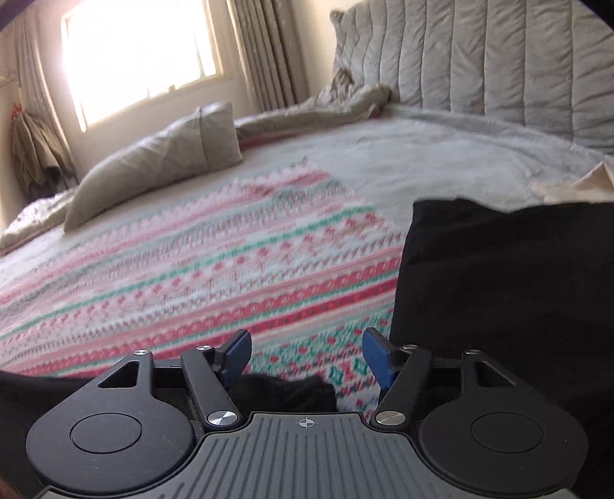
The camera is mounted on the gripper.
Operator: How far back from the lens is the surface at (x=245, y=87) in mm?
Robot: 1995 mm.
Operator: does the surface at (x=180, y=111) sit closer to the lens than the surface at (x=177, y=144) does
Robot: No.
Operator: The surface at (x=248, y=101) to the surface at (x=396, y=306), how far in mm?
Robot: 2388 mm.
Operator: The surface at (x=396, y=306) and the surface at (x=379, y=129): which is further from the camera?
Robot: The surface at (x=379, y=129).
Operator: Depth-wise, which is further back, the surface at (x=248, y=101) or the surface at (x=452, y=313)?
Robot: The surface at (x=248, y=101).
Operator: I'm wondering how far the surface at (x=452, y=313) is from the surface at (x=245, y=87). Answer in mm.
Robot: 2446 mm.
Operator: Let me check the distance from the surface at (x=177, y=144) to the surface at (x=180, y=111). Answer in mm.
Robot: 1641 mm.
